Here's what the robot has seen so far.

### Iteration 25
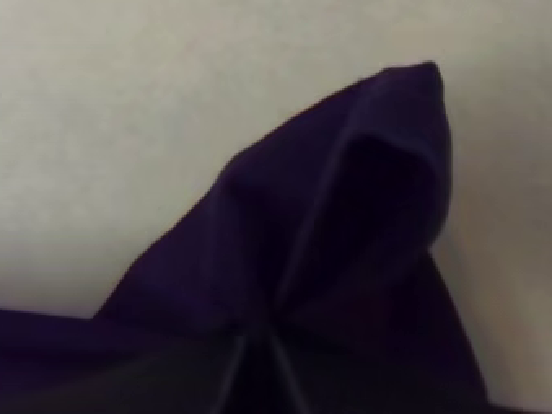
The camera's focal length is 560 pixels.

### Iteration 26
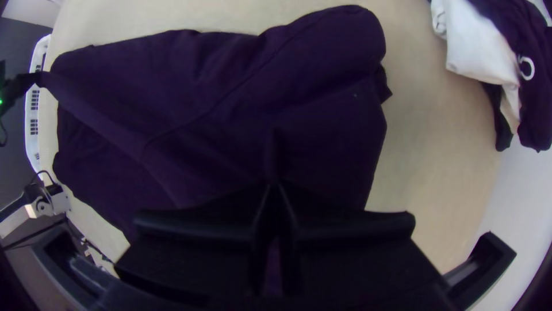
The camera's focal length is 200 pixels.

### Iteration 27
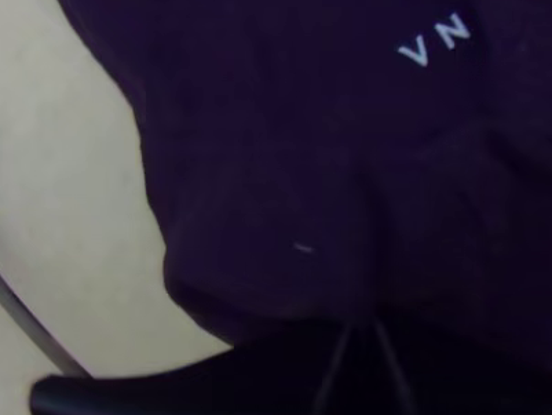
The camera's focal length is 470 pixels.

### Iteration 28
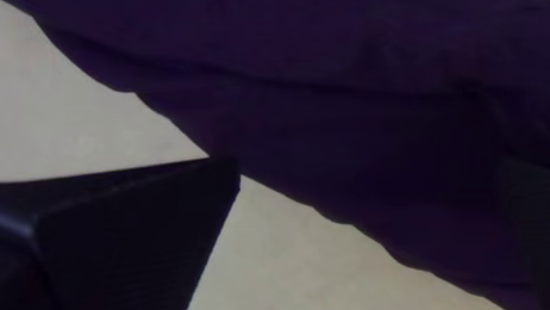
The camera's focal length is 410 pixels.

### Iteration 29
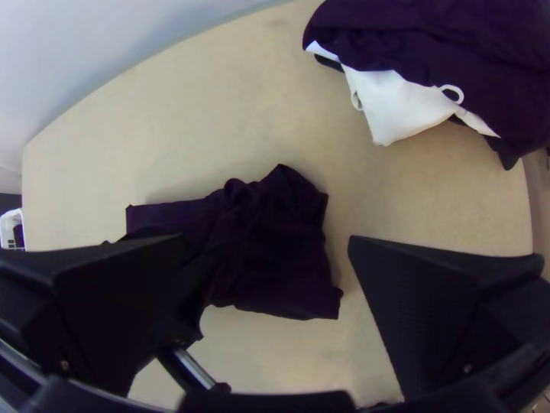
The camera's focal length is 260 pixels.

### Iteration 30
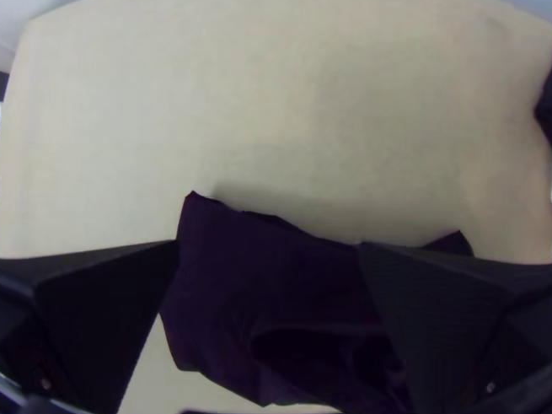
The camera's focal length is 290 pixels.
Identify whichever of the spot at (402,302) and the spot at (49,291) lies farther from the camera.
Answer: spot at (402,302)
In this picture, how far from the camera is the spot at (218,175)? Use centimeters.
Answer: 28.5
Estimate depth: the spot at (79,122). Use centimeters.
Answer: 33.4
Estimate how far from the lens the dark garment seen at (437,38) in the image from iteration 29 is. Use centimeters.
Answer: 16.0
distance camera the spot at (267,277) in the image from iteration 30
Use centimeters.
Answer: 24.2
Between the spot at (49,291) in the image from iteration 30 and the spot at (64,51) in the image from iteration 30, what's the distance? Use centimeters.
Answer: 51.5
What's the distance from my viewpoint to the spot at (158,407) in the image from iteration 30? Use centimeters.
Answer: 34.5
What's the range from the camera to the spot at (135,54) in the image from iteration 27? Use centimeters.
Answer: 16.9
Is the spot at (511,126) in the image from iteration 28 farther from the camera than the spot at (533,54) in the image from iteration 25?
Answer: no
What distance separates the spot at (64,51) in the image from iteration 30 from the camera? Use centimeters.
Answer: 34.2
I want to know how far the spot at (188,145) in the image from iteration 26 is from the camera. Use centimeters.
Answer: 18.1
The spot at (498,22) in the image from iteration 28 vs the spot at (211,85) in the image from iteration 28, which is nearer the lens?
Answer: spot at (498,22) in the image from iteration 28
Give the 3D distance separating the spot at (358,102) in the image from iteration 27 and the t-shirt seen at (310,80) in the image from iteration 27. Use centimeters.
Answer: 1.8
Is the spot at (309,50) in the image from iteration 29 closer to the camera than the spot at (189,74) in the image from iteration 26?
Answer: no
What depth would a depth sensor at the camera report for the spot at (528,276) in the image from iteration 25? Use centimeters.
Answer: 16.4
